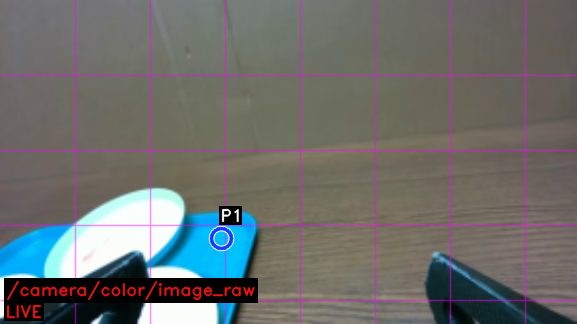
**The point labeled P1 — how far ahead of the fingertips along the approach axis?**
0.25 metres.

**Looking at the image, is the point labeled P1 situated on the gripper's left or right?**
Left.

